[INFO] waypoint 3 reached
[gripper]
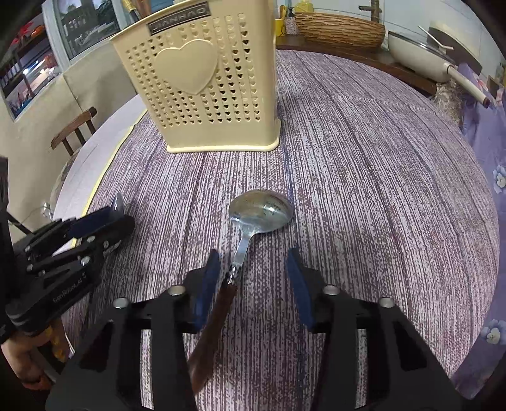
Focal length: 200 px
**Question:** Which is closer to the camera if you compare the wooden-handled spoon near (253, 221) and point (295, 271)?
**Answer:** point (295, 271)

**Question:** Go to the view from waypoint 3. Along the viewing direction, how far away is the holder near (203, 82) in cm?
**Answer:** about 13.2 centimetres

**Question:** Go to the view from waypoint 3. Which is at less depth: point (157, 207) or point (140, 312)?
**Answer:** point (140, 312)

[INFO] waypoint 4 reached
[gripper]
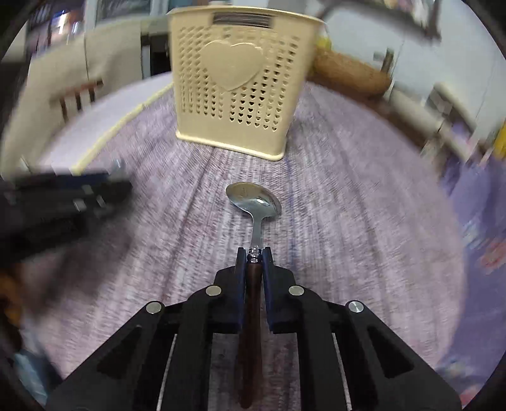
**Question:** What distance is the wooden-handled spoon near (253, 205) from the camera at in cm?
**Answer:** about 16.3 centimetres

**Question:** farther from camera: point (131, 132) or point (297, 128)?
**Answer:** point (297, 128)

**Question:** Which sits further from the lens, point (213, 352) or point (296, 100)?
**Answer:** point (296, 100)

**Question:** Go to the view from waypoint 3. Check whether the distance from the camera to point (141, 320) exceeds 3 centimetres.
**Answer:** yes

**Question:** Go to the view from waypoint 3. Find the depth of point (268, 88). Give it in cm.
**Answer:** about 13.7 centimetres

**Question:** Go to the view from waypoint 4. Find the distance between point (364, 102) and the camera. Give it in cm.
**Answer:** about 55.1 centimetres

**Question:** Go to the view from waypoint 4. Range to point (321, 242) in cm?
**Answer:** about 15.6 centimetres

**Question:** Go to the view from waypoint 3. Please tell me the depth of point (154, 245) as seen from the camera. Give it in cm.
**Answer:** about 14.6 centimetres

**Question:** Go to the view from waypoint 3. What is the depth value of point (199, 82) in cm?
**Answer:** about 13.3 centimetres

